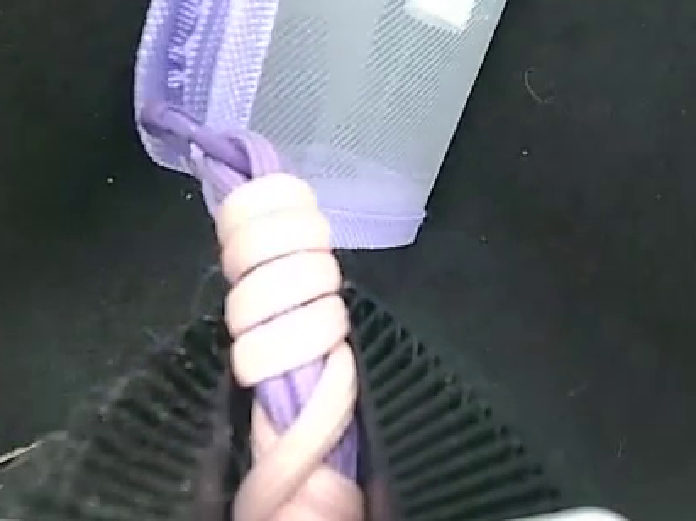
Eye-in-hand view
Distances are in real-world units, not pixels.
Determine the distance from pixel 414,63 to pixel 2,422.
Approx. 0.166 m
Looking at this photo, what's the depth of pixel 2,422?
Approx. 0.243 m
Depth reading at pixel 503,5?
Approx. 0.227 m
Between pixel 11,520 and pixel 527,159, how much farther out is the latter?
Approx. 0.171 m
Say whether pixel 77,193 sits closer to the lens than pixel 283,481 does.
No
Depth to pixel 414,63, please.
Approx. 0.209 m
